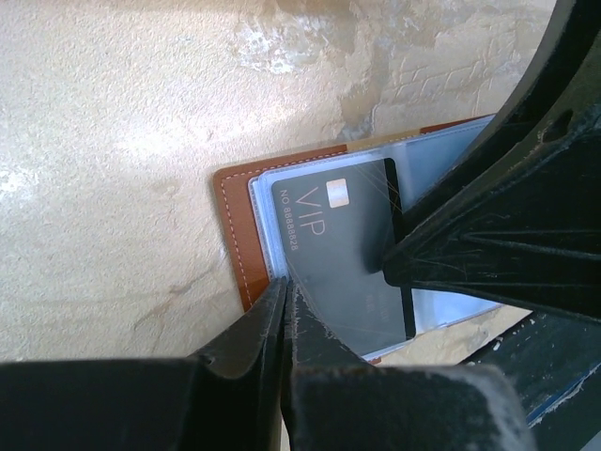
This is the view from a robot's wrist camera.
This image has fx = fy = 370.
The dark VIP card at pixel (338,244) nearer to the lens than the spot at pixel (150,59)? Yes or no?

no

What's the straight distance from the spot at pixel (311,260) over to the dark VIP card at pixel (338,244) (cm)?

It's about 1.3 centimetres.

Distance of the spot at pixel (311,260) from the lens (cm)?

About 15.1 centimetres from the camera.

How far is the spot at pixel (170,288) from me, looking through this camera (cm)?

Roughly 13.8 centimetres.

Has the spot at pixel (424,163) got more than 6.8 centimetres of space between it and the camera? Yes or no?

yes

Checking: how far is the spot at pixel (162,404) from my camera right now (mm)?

Close to 30 millimetres.

